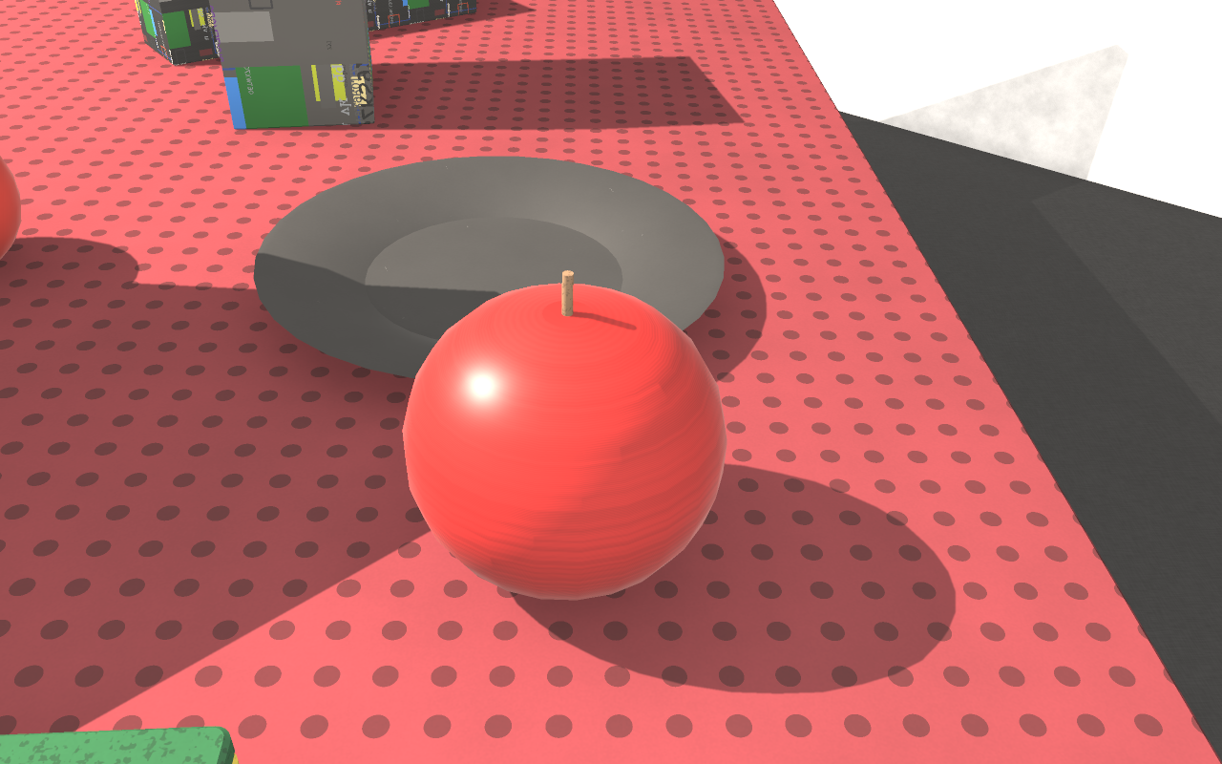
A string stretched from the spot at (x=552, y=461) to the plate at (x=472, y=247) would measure 20 centimeters.
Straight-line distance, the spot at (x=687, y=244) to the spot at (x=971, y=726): 21 centimeters.
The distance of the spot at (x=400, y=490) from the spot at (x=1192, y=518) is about 131 centimeters.
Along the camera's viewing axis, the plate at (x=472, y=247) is 38 centimeters out.
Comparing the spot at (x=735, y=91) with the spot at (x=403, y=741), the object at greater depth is the spot at (x=735, y=91).
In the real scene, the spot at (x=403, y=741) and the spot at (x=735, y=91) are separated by 43 centimeters, point to point.
